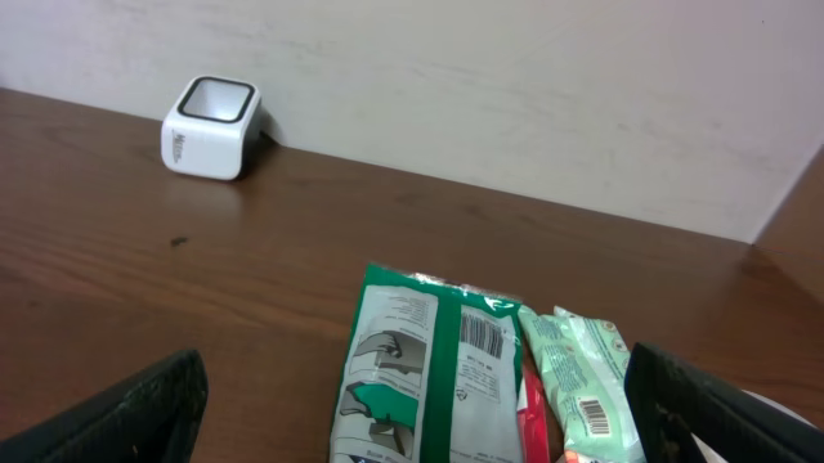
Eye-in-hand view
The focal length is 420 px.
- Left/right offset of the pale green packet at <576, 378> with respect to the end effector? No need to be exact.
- 12 centimeters right
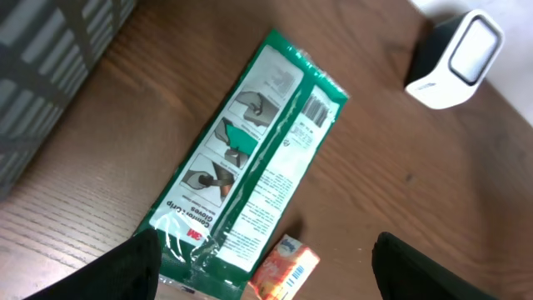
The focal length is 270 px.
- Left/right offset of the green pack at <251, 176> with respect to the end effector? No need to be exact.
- 2 centimeters left
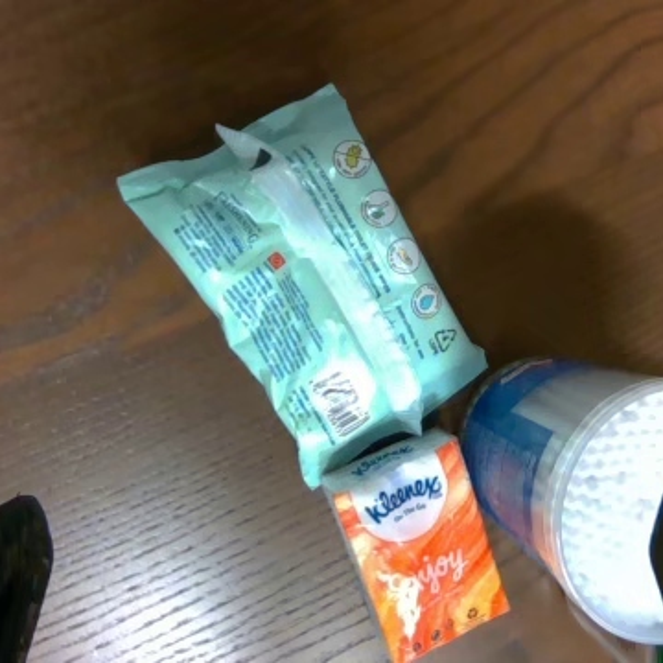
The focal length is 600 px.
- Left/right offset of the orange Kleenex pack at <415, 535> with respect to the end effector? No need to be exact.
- 3 centimeters right
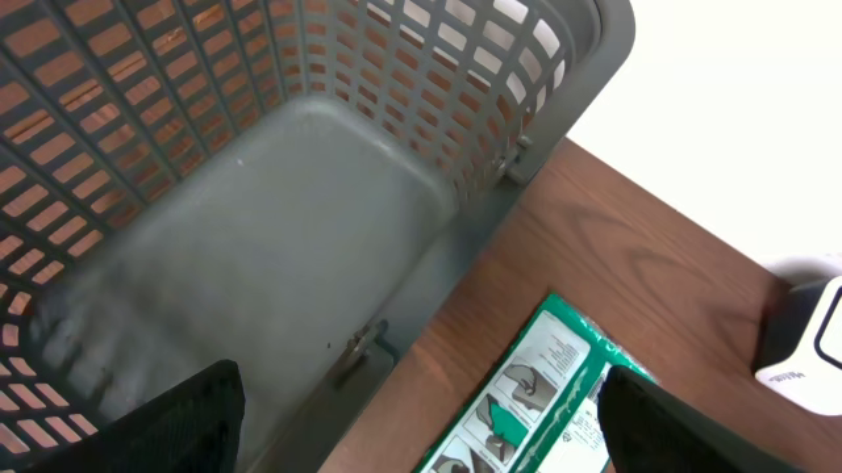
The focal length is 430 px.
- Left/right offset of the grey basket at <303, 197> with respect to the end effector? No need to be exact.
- 13 centimeters left
